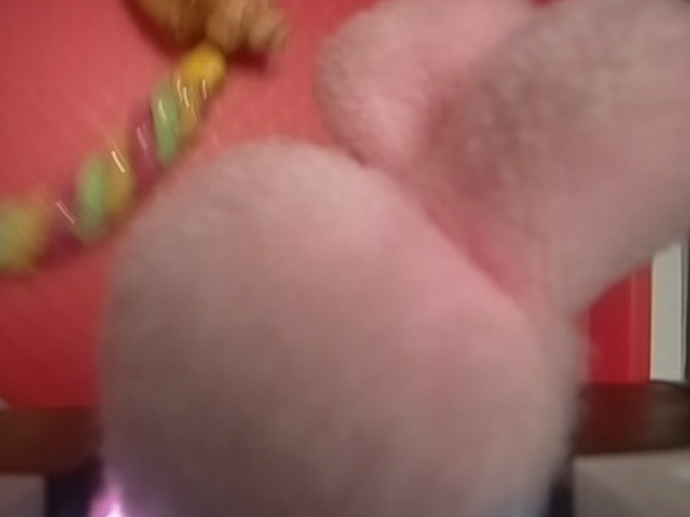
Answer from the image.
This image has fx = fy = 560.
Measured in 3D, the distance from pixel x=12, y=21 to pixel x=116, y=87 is 0.04 m.
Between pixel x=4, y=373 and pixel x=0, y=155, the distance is 0.07 m.
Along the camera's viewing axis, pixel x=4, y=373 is 0.16 m out.
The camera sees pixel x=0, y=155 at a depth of 0.16 m.
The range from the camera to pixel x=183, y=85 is 0.16 m.
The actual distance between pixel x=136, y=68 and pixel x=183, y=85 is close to 0.02 m.
